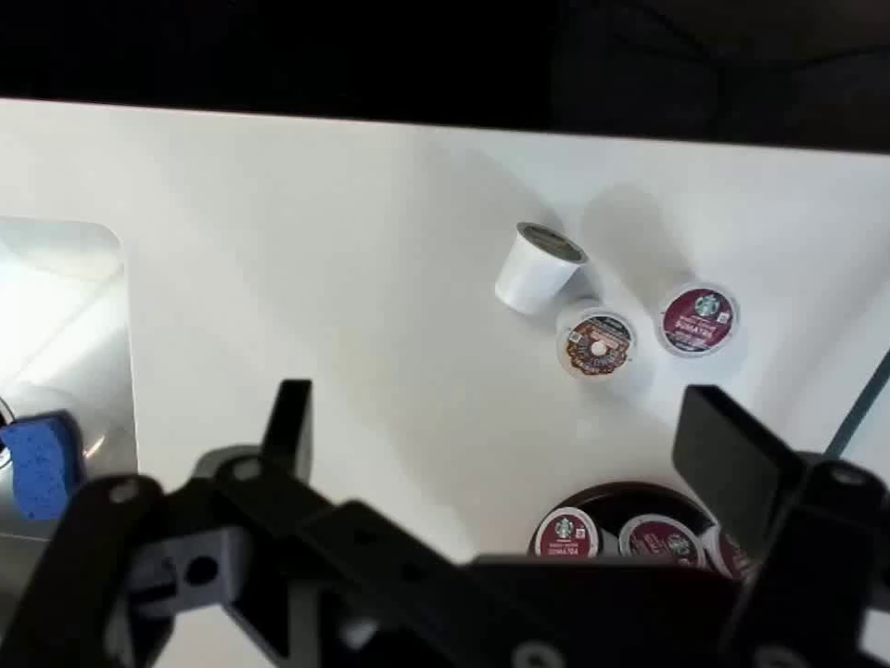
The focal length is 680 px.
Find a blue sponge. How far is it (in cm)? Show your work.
Location: (42, 468)
Edge pixels: (12, 475), (83, 457)
Span in the image = sqrt((83 - 12)**2 + (475 - 457)**2) = 73 px
Real span ~ 8.4 cm
Distance = focal length * real span / span in the image = 680 * 8.4 / 73 = 78.2 cm
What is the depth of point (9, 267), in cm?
73.6
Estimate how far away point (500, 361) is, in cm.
49.5
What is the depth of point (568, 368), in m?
0.443
